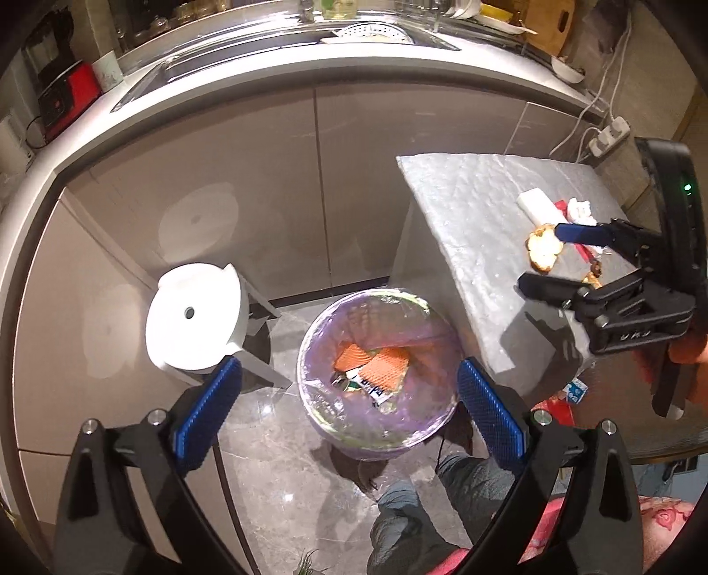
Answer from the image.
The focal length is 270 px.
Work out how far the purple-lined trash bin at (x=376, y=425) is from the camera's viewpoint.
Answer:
0.416m
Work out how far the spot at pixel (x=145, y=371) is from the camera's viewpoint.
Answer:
0.525m
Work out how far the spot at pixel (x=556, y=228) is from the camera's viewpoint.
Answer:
0.195m
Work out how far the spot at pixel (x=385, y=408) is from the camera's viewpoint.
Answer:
0.521m
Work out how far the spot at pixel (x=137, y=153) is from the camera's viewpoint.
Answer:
0.326m
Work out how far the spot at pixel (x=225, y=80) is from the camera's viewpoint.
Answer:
0.280m
